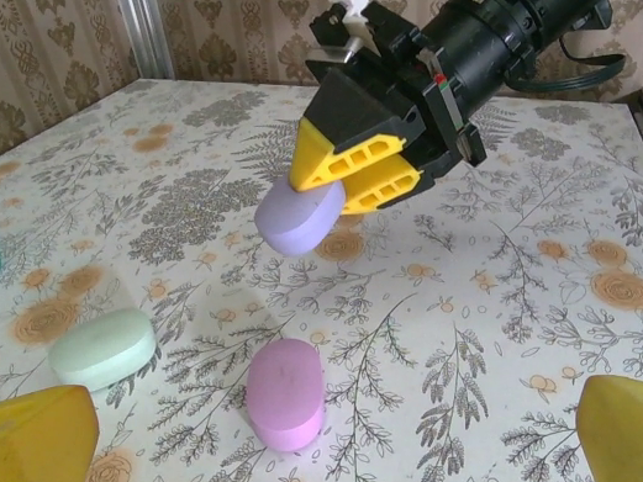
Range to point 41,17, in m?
0.614
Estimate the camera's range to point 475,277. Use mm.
344
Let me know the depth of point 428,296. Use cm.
33.2
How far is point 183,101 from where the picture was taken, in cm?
67.5
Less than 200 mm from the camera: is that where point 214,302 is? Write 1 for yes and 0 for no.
0
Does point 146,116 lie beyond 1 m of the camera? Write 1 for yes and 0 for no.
0
